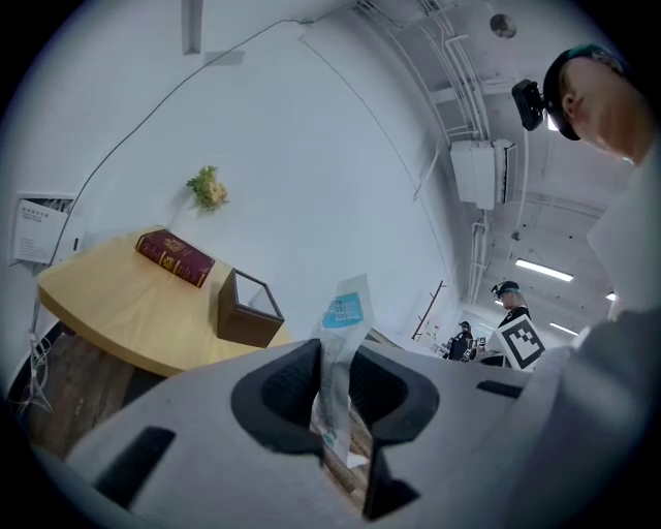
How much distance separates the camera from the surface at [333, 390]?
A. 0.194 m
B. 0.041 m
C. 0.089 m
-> C
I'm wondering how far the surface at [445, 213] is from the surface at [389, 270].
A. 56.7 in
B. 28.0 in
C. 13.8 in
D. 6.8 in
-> A
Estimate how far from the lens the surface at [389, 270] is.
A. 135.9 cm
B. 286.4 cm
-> A
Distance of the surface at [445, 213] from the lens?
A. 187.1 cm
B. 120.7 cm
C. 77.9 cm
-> A
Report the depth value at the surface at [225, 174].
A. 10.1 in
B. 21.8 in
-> B
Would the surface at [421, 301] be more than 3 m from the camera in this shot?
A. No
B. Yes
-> A
